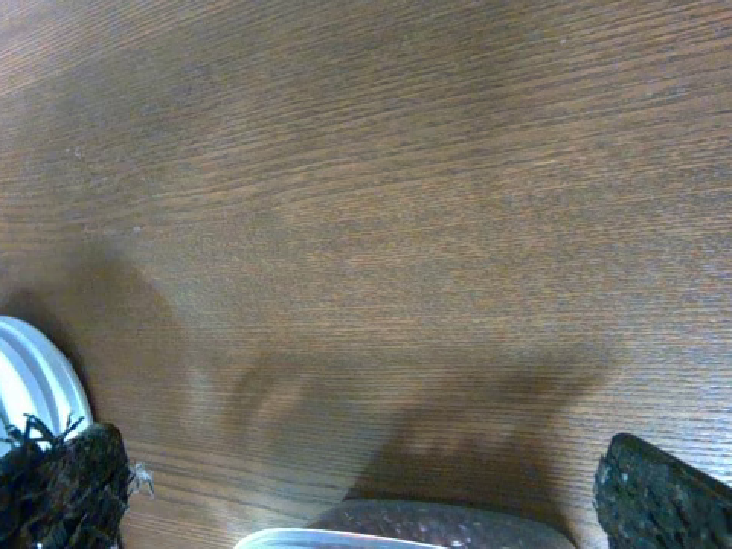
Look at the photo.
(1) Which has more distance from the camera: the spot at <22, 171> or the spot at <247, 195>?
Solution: the spot at <22, 171>
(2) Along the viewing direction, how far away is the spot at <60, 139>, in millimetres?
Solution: 321mm
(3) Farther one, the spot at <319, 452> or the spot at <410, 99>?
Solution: the spot at <319, 452>
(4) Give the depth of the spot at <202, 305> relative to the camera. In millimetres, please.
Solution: 285mm
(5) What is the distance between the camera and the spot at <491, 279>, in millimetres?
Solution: 215mm
